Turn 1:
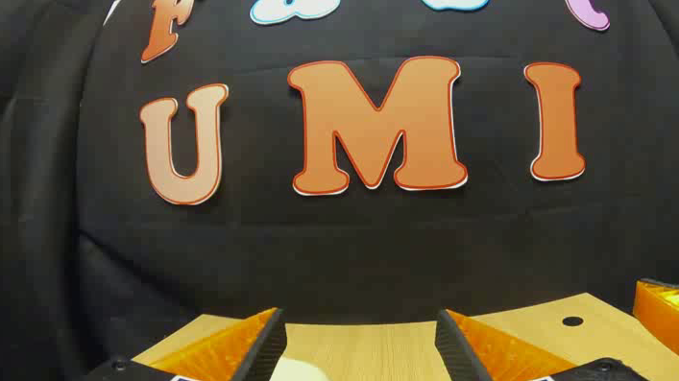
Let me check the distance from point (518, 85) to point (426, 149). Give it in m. 0.292 metres.
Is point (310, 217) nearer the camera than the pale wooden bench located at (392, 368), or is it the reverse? The pale wooden bench located at (392, 368).
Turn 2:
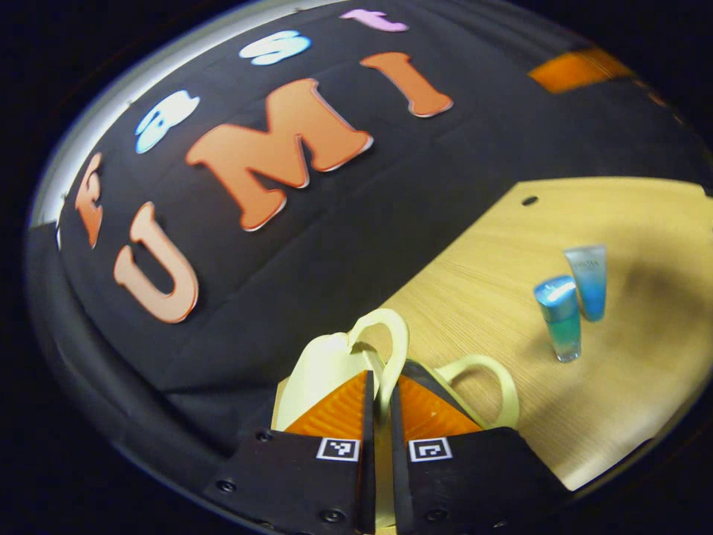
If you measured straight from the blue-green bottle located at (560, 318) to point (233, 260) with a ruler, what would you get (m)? 0.646 metres.
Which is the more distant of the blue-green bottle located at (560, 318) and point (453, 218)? Point (453, 218).
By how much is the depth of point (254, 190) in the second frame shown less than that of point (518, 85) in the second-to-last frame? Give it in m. 0.090 metres.
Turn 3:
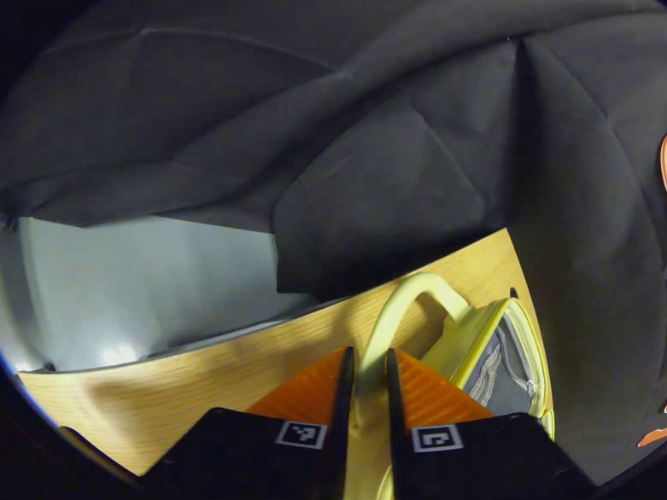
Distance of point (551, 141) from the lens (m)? 0.390 metres.
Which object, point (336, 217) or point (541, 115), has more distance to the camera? Point (336, 217).
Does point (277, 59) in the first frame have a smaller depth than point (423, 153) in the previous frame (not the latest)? No.
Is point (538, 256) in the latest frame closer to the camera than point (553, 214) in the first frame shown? Yes.
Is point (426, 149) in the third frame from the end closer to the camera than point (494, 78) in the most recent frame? No.
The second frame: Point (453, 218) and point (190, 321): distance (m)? 0.869 metres.
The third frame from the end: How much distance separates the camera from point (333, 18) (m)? 0.635 metres.
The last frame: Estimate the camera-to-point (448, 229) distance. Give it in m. 0.647 metres.
